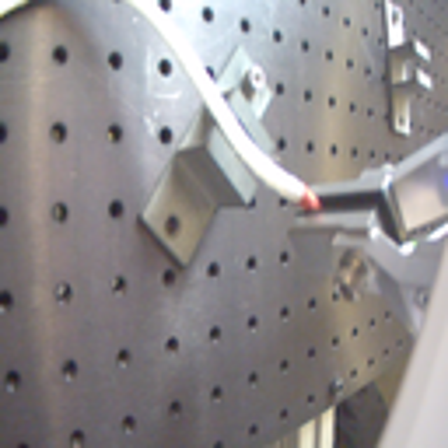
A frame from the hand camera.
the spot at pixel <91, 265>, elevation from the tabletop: 0.0 inches
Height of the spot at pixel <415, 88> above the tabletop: 0.9 inches
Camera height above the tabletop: 6.1 inches
